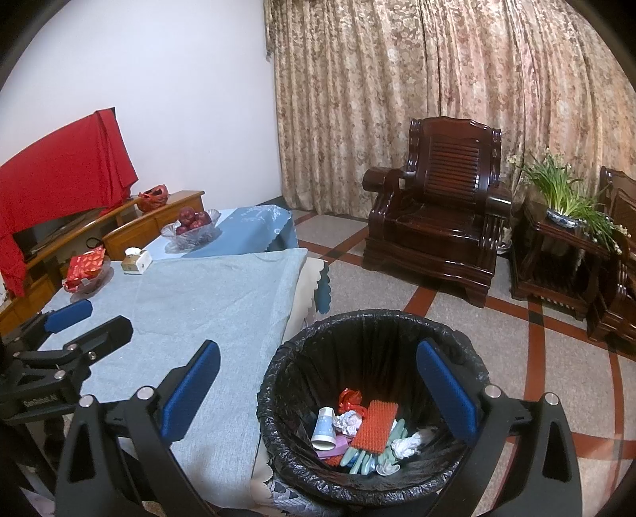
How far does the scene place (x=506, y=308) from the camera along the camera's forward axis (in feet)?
3.534

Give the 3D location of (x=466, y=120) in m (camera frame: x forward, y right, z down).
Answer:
(1.278, 1.077, -1.090)

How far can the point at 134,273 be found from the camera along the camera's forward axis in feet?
2.421

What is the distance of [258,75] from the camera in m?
1.996

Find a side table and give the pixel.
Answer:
[557, 254]

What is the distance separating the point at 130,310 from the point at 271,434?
22.66 inches

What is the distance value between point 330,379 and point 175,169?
2094 millimetres

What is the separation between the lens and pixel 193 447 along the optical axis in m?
0.253

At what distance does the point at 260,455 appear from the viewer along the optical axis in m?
0.259

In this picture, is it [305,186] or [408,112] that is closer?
[408,112]

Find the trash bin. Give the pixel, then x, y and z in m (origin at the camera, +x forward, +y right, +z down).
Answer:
(278, 397), at (0.317, -0.058, 0.183)

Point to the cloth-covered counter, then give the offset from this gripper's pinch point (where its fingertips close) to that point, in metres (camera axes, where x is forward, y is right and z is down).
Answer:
(190,302), offset (0.434, -0.327, 0.043)

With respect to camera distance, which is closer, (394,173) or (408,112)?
(394,173)

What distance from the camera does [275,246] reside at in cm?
122.0

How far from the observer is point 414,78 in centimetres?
137.5

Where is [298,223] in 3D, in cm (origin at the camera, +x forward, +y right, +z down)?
(242.7, -20.1, -48.1)

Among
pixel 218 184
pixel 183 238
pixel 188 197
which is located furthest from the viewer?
pixel 218 184

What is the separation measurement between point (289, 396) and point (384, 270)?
1297 millimetres

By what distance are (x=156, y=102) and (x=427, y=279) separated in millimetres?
2487

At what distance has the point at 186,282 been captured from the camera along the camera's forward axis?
64.5 cm
